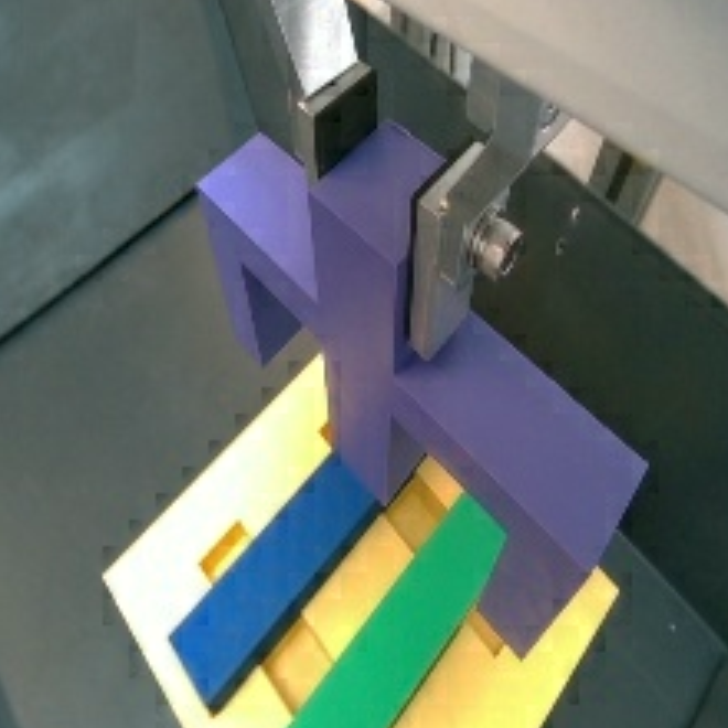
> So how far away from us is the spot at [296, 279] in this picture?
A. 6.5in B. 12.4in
A. 6.5in
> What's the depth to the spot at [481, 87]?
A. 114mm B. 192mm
A. 114mm
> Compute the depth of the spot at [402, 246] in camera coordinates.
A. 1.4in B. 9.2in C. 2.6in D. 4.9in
D. 4.9in
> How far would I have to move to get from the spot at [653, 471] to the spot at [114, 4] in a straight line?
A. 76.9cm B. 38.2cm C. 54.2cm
C. 54.2cm
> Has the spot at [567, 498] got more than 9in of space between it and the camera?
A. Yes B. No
B. No
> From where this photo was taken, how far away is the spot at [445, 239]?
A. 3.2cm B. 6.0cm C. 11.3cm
C. 11.3cm
